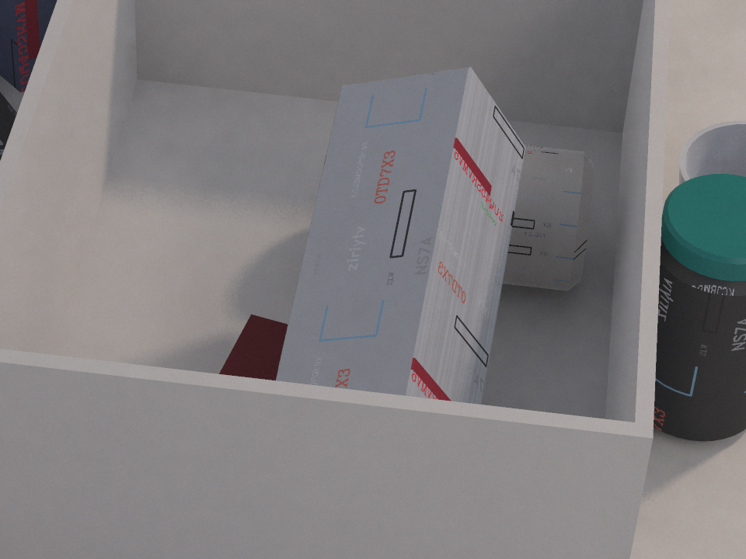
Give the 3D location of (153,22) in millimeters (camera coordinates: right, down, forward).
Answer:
(-126, -147, 1338)

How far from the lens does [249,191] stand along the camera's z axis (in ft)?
4.276

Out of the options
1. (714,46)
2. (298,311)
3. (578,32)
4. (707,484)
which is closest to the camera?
(298,311)

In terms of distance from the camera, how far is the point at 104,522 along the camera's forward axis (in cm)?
103.5

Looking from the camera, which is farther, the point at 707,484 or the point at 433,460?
the point at 707,484

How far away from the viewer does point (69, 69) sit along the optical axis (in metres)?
1.160

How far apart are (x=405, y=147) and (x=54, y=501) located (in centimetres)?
23.8

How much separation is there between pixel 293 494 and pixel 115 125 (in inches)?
14.61

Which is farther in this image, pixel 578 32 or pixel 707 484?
pixel 578 32

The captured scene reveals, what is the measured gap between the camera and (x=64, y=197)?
1184 millimetres

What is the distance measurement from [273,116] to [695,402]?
32.8cm

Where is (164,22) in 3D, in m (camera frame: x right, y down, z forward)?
(-0.119, -0.147, 1.337)

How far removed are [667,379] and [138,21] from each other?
388mm

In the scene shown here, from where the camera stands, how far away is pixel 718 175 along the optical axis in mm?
1139

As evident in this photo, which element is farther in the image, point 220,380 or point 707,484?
point 707,484

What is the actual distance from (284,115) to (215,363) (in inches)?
7.99

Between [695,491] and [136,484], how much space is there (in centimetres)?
30.2

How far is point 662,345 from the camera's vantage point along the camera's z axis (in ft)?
3.765

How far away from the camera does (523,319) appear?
48.82 inches

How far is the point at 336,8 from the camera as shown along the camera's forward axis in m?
1.316

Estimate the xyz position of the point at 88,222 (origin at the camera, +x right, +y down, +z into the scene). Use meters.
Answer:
(-0.153, -0.031, 1.263)

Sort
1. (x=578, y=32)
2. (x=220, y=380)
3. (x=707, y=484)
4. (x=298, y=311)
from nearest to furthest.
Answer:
(x=220, y=380) → (x=298, y=311) → (x=707, y=484) → (x=578, y=32)

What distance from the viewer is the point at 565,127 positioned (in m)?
1.355
